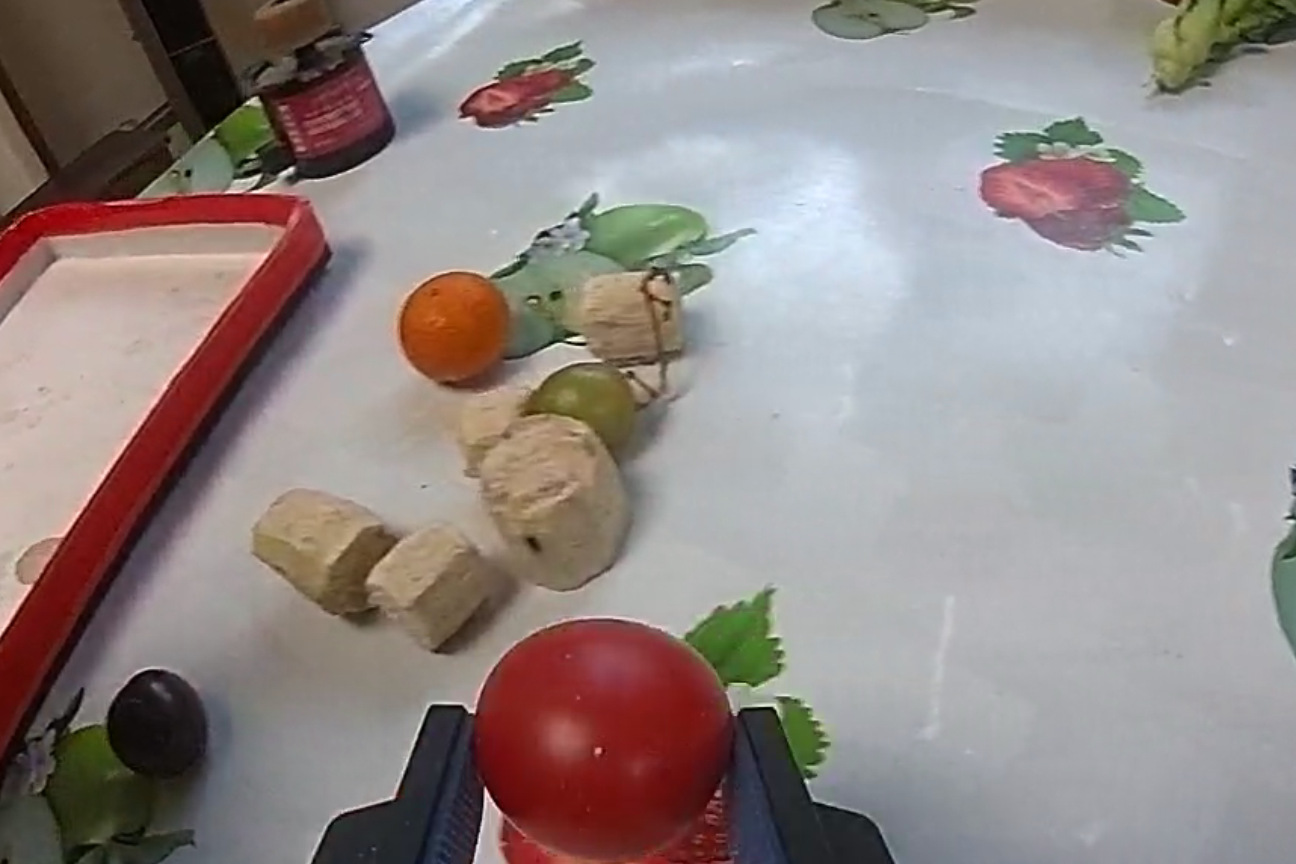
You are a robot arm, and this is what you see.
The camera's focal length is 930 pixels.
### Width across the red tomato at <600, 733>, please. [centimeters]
I'd say 3.2 centimeters.

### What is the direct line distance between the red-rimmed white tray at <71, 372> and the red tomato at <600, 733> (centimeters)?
Roughly 34.4 centimeters in a straight line.

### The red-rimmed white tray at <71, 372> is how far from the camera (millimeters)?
The camera is 354 millimeters from the red-rimmed white tray at <71, 372>.

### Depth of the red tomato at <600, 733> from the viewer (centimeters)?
It's 10.8 centimeters away.

